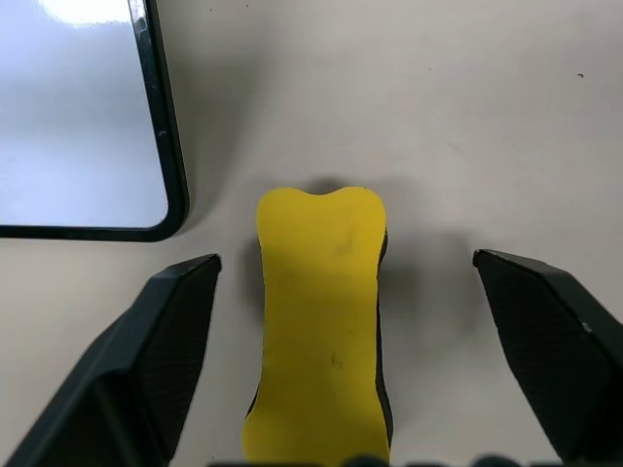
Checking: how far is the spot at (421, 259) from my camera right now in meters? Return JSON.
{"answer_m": 0.113}
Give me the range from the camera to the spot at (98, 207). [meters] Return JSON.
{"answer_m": 0.109}
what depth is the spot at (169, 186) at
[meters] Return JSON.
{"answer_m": 0.106}
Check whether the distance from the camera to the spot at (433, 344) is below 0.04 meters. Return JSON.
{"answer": false}
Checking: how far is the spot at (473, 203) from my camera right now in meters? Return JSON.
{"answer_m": 0.111}
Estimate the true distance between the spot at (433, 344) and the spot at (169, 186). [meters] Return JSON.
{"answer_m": 0.087}
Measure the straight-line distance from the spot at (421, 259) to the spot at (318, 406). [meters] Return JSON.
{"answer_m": 0.051}
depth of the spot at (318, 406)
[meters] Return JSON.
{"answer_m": 0.088}
